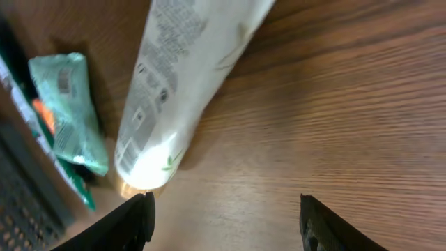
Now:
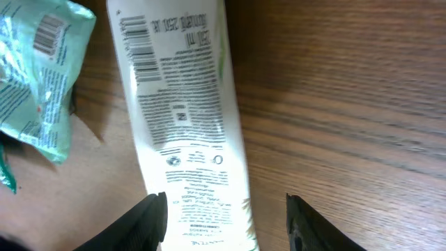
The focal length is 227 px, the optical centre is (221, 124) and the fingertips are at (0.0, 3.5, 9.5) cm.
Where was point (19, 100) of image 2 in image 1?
[68, 133]
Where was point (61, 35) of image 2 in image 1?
[70, 77]
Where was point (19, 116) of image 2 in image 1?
[70, 144]
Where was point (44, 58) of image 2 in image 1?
[66, 97]
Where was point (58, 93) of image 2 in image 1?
[80, 117]
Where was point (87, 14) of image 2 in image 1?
[80, 58]
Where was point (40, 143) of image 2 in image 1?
[85, 160]
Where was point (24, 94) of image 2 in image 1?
[70, 129]
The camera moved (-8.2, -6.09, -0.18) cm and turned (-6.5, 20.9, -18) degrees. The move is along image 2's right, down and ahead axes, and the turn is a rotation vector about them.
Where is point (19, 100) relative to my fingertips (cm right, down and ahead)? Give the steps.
Same point in image 1: (68, 133)
Lens distortion: small
Without the rotation = (68, 133) rotated by (6.5, -20.9, 18) degrees = (-92, 19)
Parallax in x = -92 - 19 = -111 px
Pixels from centre = -92 - 221 = -313 px
Depth = (focal length × move right - pixels from centre × move ahead) / parallax = (227 × (-8.2) - (-313) × (-0.18)) / (-111) = (-1861.4 - 56.34) / (-111) = -1917.74 / (-111) = 17.3 cm
Right of the camera ≈ -15.6 cm
Down from the camera ≈ -1.9 cm
Offset = (right, down, depth) - fingertips = (-15.6, -1.9, 17.3) - (0.0, 3.5, 9.5) = (-15.6, -5.4, 7.8) cm
Between the fingers? no
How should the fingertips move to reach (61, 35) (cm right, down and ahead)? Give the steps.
Same point in image 1: (70, 77)
Lens distortion: small
Without the rotation = (70, 77) rotated by (6.5, -20.9, 18) degrees = (-68, -61)
Parallax in x = -68 - 61 = -129 px
Pixels from centre = -68 - 221 = -289 px
Depth = (focal length × move right - pixels from centre × move ahead) / parallax = (227 × (-8.2) - (-289) × (-0.18)) / (-129) = (-1861.4 - 52.02) / (-129) = -1913.42 / (-129) = 14.8 cm
Right of the camera = (x - centre x) × depth / focal length = (61 - 221) × 14.8 / 227 = -10.4 cm
Down from the camera = (y - centre y) × depth / focal length = (35 - 124) × 14.8 / 227 = -5.8 cm
Offset = (right, down, depth) - fingertips = (-10.4, -5.8, 14.8) - (0.0, 3.5, 9.5) = (-10.4, -9.3, 5.3) cm
Between the fingers? no
